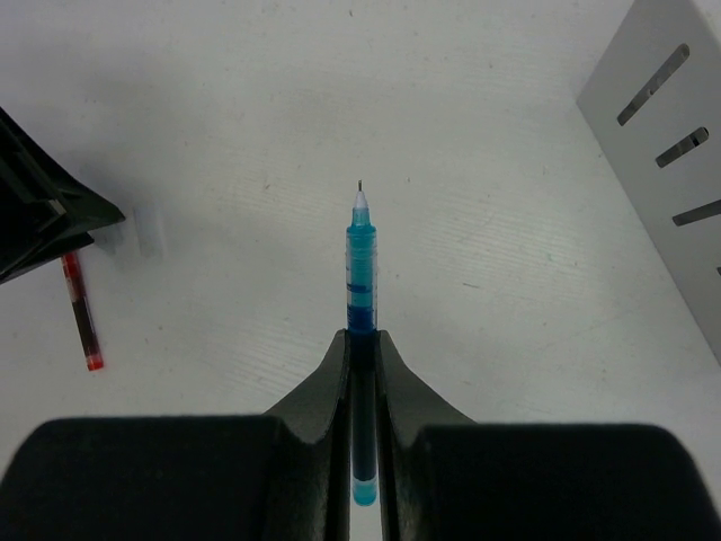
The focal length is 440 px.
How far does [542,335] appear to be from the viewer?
280 millimetres

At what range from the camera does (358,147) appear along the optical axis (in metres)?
0.309

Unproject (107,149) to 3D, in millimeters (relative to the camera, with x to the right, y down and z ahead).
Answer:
(-208, -102, 348)

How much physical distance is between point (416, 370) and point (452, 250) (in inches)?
3.25

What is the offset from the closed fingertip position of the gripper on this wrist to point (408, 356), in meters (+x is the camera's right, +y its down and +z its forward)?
(0.027, 0.035, 0.146)

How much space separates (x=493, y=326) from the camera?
286 mm

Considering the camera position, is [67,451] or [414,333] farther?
[414,333]

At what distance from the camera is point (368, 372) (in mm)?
132

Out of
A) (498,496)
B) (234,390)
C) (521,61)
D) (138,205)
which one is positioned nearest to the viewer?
(498,496)

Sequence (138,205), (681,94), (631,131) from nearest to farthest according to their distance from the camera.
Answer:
(681,94) → (631,131) → (138,205)

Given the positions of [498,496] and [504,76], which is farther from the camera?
[504,76]

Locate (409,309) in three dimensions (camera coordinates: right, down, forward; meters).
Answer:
(0.027, 0.021, 0.297)

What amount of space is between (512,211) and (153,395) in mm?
290

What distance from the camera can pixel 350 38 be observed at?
313 mm

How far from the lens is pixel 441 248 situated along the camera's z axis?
0.295 metres

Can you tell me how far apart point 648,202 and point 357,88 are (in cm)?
20.0

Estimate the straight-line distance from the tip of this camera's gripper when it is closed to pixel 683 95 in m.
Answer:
0.166

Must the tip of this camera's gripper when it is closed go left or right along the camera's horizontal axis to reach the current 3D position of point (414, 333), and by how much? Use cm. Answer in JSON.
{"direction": "right", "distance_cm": 3.1}

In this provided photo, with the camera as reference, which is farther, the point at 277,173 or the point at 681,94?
the point at 277,173

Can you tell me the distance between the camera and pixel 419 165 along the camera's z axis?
0.985 feet

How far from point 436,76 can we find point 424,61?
14mm

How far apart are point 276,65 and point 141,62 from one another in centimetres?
11.5

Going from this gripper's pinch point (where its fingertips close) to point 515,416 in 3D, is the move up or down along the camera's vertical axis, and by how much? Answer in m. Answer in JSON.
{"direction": "down", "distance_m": 0.071}

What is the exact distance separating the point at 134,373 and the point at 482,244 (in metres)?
0.274

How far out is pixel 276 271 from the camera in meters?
0.316

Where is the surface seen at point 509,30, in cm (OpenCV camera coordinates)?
(9.4, -16.4, 29.3)

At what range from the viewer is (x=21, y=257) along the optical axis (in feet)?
0.821
